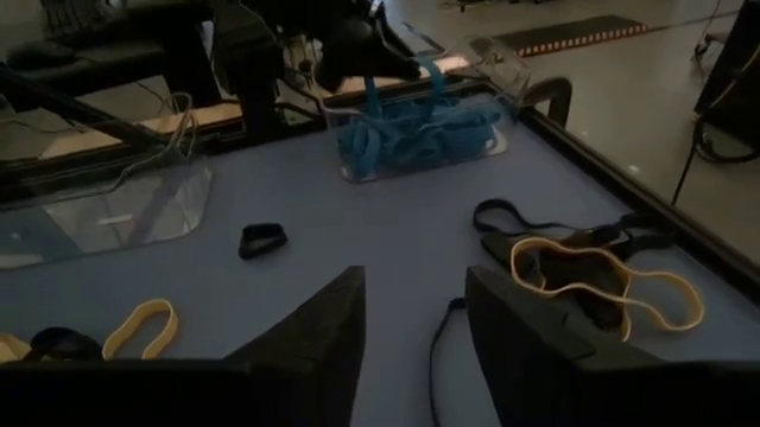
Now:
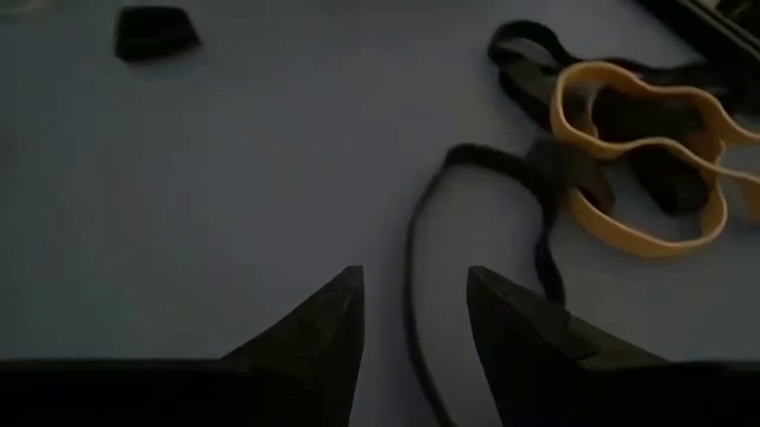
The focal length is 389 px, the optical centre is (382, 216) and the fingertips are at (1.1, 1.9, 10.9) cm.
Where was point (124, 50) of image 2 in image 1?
[243, 252]
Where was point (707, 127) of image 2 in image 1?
[615, 270]
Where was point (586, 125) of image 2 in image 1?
[536, 275]
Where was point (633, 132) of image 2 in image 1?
[567, 278]
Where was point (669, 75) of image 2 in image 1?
[583, 238]
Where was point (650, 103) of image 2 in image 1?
[572, 259]
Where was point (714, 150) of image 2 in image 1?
[622, 284]
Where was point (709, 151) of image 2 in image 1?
[618, 287]
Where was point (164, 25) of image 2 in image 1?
[268, 234]
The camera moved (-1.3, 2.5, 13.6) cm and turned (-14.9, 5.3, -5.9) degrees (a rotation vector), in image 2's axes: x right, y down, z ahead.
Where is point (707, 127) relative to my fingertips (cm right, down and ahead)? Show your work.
Same point in image 1: (615, 270)
Lens distortion: small
Without the rotation = (615, 270) rotated by (14.9, -5.3, 5.9) degrees = (565, 189)
Shift in x = 565 - 707 = -142 px
Pixels from centre = 565 - 382 = 183 px
Depth = (focal length · move right - pixels from centre · move ahead) / shift = (389 · (-1.3) - 183 · 13.6) / (-142) = (-505.7 - 2488.8) / (-142) = -2994.5 / (-142) = 21.1 cm
Right of the camera ≈ 17.9 cm
Down from the camera ≈ -4.9 cm
Offset = (right, down, depth) - fingertips = (17.9, -4.9, 21.1) - (1.1, 1.9, 10.9) = (16.8, -6.8, 10.2) cm
Would closing now pinch that exact spot? no
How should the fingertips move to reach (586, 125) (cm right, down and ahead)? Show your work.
Same point in image 1: (536, 275)
Lens distortion: small
Without the rotation = (536, 275) rotated by (14.9, -5.3, 5.9) degrees = (493, 186)
Shift in x = 493 - 586 = -93 px
Pixels from centre = 493 - 382 = 111 px
Depth = (focal length · move right - pixels from centre · move ahead) / shift = (389 · (-1.3) - 111 · 13.6) / (-93) = (-505.7 - 1509.6) / (-93) = -2015.3 / (-93) = 21.7 cm
Right of the camera = (x - centre x) · depth / focal length = (586 - 382) · 21.7 / 389 = 11.4 cm
Down from the camera = (y - centre y) · depth / focal length = (125 - 216) · 21.7 / 389 = -5.1 cm
Offset = (right, down, depth) - fingertips = (11.4, -5.1, 21.7) - (1.1, 1.9, 10.9) = (10.3, -7.0, 10.8) cm
Would closing now pinch that exact spot? no
